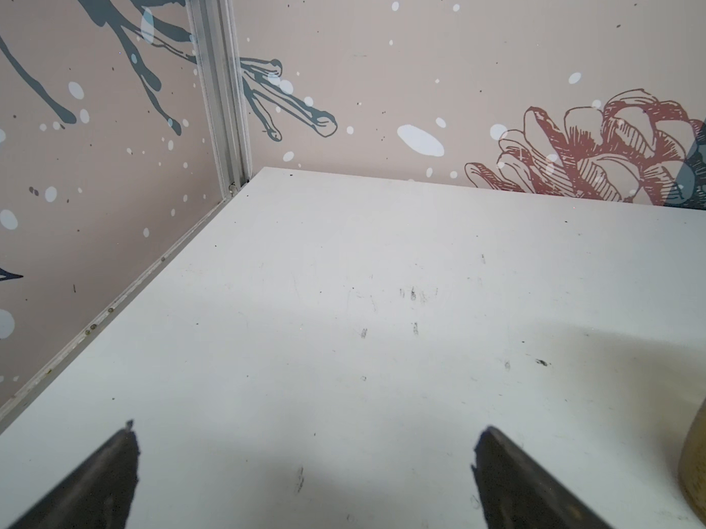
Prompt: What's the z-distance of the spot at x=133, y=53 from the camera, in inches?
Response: 12.5 in

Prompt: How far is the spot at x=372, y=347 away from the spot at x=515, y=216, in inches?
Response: 9.7 in

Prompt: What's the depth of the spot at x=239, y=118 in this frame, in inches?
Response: 18.8 in

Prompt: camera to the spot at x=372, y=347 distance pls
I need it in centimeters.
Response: 26.1 cm

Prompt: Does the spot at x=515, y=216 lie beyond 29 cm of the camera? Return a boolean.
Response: true

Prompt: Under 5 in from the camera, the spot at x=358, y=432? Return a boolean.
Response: false

